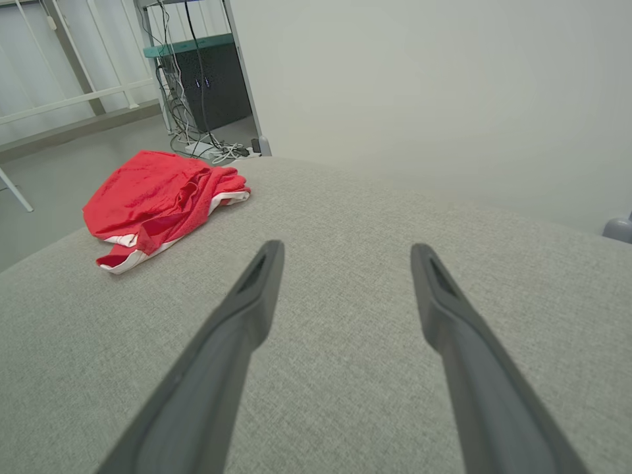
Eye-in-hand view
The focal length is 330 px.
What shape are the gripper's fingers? They are long and narrow with rounded tips.
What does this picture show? A gripper's two grey fingers reach over a grey textured surface with a crumpled red and white cloth on it, with a pale panel, a dark cabinet and tangled cables behind.
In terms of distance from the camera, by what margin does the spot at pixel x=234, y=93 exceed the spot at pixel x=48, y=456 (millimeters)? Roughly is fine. Something like 2033 millimeters.
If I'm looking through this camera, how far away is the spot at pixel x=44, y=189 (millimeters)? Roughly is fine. Roughly 1949 millimeters.
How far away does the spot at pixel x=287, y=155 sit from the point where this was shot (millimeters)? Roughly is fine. It's about 1068 millimeters away.
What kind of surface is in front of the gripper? A grey, fabric-like surface
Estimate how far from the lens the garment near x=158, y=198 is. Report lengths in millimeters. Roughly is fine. Estimated at 418 millimeters.
